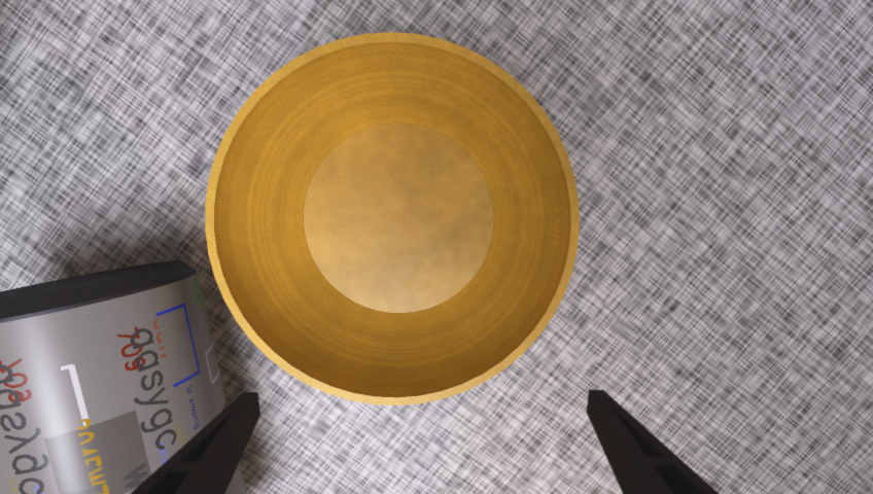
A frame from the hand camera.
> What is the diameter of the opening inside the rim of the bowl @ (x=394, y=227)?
Roughly 12 cm
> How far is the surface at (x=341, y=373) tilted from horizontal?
Roughly 68°
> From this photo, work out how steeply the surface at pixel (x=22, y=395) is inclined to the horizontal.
Roughly 10°
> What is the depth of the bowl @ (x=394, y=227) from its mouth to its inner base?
Roughly 3 cm
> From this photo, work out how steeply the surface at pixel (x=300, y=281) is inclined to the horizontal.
Roughly 52°
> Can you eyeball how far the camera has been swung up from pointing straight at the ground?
Roughly 7°
